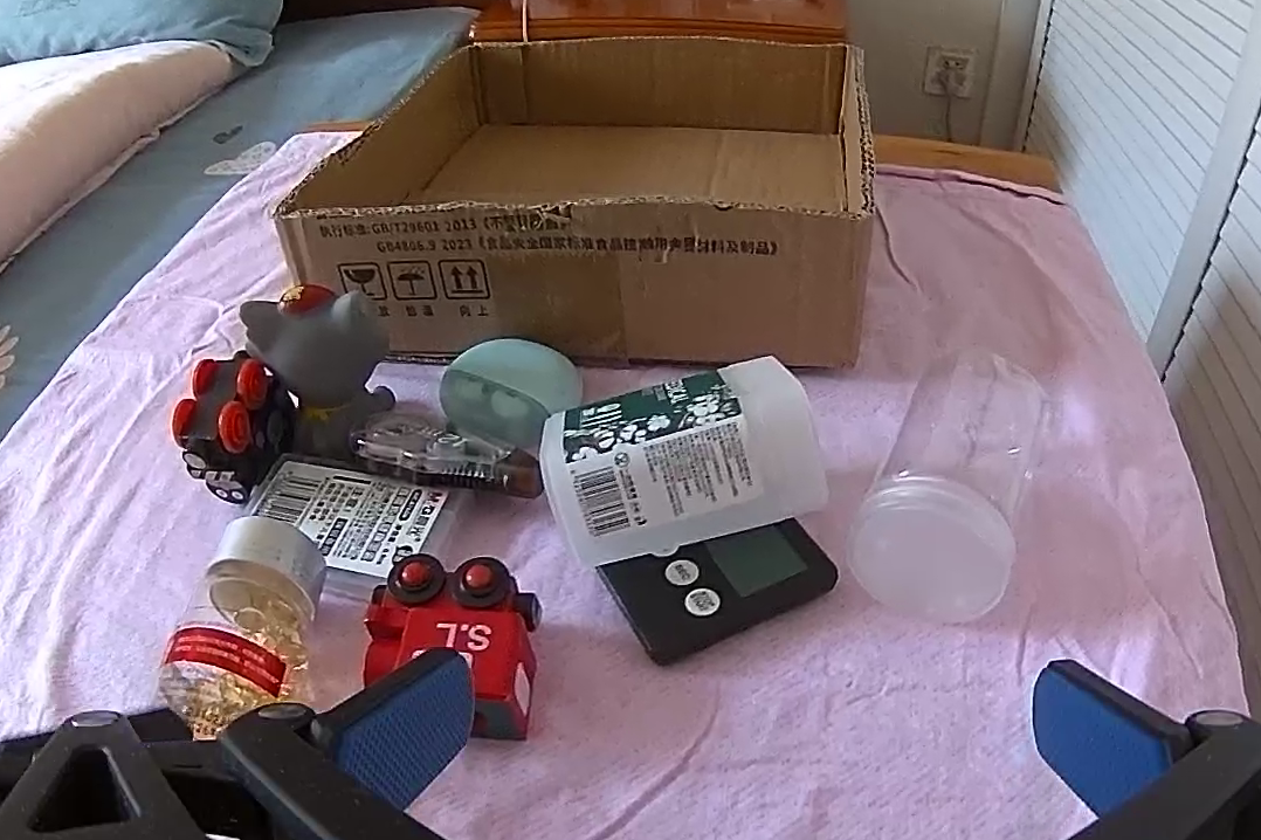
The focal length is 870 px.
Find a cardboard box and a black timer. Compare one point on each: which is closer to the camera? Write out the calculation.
Cardboard box: at (586, 225), depth ≈ 31.7 cm
Black timer: at (690, 599), depth ≈ 27.0 cm
Compare the depths: 27.0 < 31.7
Closer to the camera: black timer
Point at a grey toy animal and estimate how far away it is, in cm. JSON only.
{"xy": [319, 341], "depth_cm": 28.7}
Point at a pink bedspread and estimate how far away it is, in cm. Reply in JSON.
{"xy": [846, 748], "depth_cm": 24.5}
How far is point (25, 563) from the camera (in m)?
0.271
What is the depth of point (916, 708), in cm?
25.5
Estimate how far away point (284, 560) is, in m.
0.241
